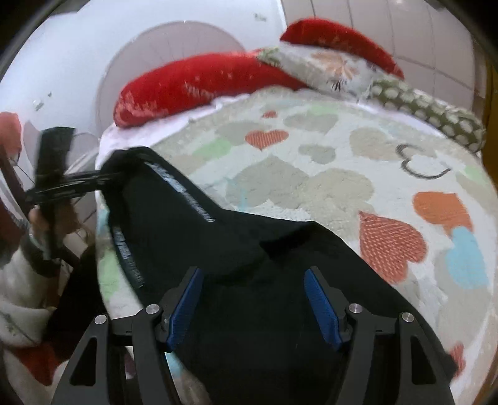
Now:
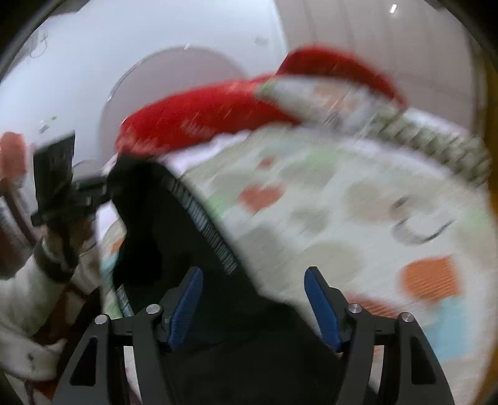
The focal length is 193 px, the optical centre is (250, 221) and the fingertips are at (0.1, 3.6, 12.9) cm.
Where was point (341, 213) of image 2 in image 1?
[347, 150]
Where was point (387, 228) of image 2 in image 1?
[392, 165]
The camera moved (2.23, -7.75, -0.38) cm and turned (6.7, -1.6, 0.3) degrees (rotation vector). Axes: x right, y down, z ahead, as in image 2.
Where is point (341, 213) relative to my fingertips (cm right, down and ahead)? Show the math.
Same point in image 1: (347, 150)
Lens distortion: too large to triangulate
Depth ≈ 30.3 cm
Right of the camera ≈ 15.7 cm
Down from the camera ≈ -1.4 cm
Offset = (right, down, depth) - fingertips = (15.7, -1.4, 30.3) - (0.1, 3.6, 12.9) = (15.6, -5.0, 17.4) cm
Between the fingers? no
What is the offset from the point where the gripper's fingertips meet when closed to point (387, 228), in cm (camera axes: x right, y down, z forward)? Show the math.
Same point in image 1: (392, 165)
Lens distortion: too large to triangulate
Depth ≈ 25.2 cm
Right of the camera ≈ 22.1 cm
Down from the camera ≈ 1.2 cm
Offset = (right, down, depth) - fingertips = (22.1, 1.2, 25.2) - (0.1, 3.6, 12.9) = (22.0, -2.4, 12.3) cm
Between the fingers? no
